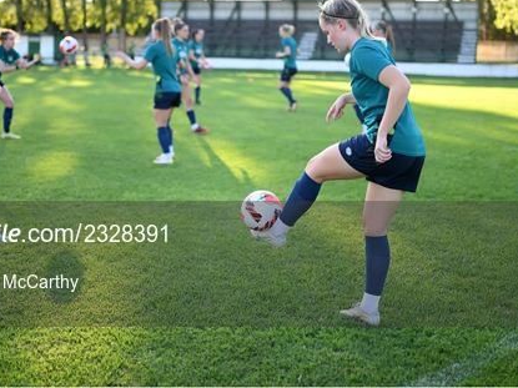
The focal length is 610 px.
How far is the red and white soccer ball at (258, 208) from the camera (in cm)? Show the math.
Opposite edges: (261, 189), (261, 231)
Real size ≈ 28.2 cm
Size in pixels = 231 - 189 = 42 px
Distance = focal length * real size / size in pixels = 610 * 28.2 / 42 = 409.6 cm
